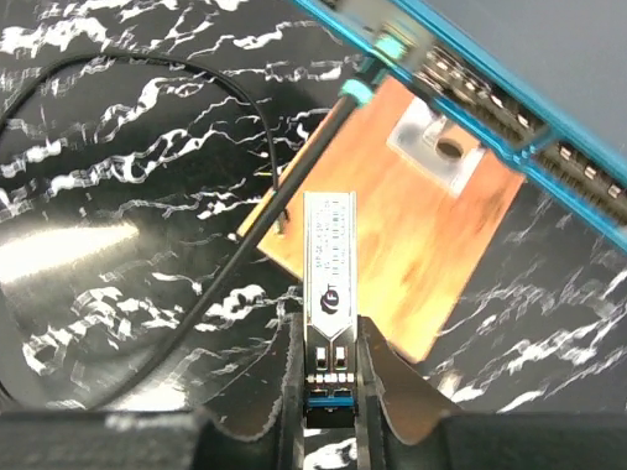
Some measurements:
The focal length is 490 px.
How far away from the viewer does the copper-brown board at pixel 432,234 sit?
[A] 19.9 inches
[B] 9.1 inches
[C] 95.7 inches
[D] 43.7 inches
[A]

Between point 9,294 and point 220,71, what's closest to the camera?
[A] point 9,294
[B] point 220,71
[A]

For point 485,158 and point 482,48, which is farther from the camera?
[A] point 482,48
[B] point 485,158
[B]

Depth to point 334,397, please.
[A] 2.9 inches
[B] 11.4 inches
[C] 7.2 inches
[D] 4.5 inches
[D]

Please verify whether the lens is less than 9.1 inches from point 47,299.
[A] No
[B] Yes
[A]

Where along the depth axis is point 145,131, counting from the camera?
[A] 5.7 inches
[B] 18.6 inches
[C] 10.3 inches
[B]

